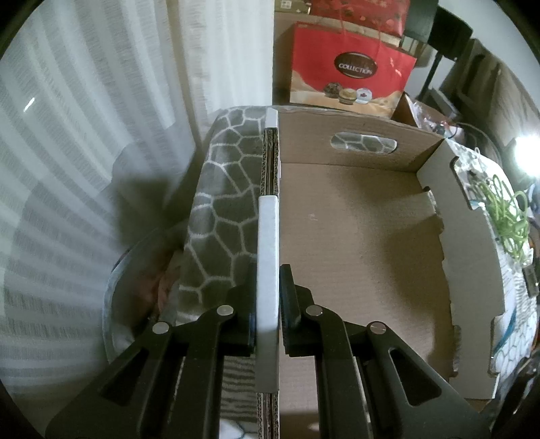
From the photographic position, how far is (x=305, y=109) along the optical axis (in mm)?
142

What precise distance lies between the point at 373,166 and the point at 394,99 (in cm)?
47.1

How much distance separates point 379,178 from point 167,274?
0.47 meters

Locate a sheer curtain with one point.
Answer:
(84,135)

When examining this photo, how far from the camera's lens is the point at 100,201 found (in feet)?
0.68

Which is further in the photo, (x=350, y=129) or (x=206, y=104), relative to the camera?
(x=206, y=104)

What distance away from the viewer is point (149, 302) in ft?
1.32

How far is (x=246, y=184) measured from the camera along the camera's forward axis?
183 millimetres

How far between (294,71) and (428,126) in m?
0.48

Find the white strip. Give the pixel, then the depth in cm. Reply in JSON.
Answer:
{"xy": [268, 257], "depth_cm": 8.9}

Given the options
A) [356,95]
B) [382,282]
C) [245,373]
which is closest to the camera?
[245,373]

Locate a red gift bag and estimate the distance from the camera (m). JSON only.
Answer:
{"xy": [350, 71], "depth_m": 0.403}

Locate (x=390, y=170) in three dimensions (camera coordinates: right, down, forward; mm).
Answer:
(129, -50, 190)

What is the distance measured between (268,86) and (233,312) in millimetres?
424

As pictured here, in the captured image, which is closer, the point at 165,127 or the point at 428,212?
the point at 428,212

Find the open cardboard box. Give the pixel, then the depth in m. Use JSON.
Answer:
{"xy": [354, 243], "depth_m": 0.155}

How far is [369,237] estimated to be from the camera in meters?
0.16

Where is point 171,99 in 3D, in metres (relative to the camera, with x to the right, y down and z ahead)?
(-0.119, -0.144, 0.202)

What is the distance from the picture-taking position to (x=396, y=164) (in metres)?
0.18

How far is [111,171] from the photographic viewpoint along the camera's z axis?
205 mm

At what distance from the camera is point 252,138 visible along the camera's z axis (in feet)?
0.69
